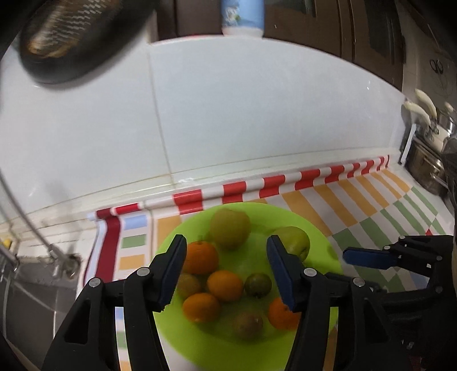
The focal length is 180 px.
Prompt: What's the grasp width for the yellow-green fruit? Round it.
Response: 0.05 metres

Prompt: In this picture, how far from the camera is the yellow-green fruit? Round it.
Response: 0.20 metres

